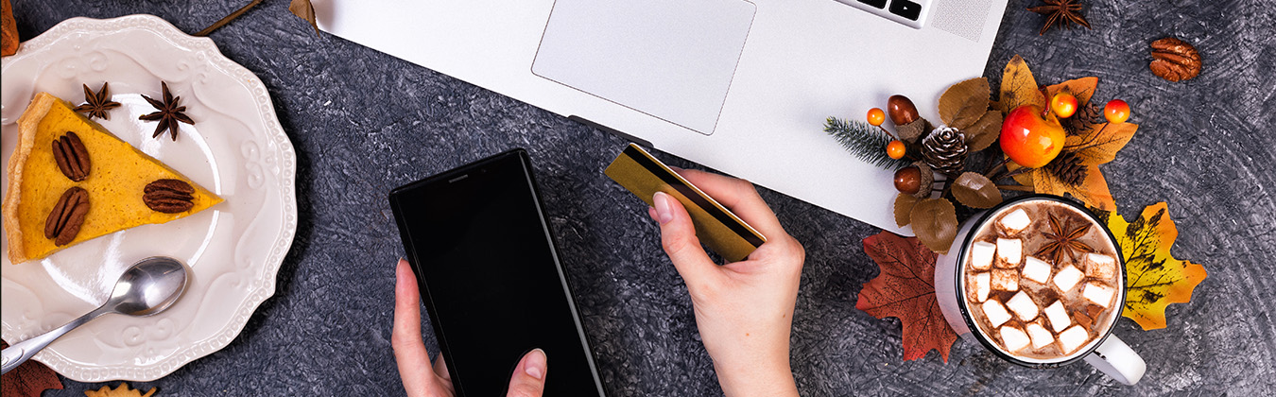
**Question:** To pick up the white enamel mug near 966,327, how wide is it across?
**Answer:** It's about 8.8 cm across.

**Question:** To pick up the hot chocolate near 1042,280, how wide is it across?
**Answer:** It's about 8.1 cm across.

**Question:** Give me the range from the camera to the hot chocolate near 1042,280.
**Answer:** It's roughly 44.5 cm from the lens.

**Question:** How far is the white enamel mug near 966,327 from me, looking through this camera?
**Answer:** About 44.7 cm.

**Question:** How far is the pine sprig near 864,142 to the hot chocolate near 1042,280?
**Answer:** It comes to 11.4 cm.

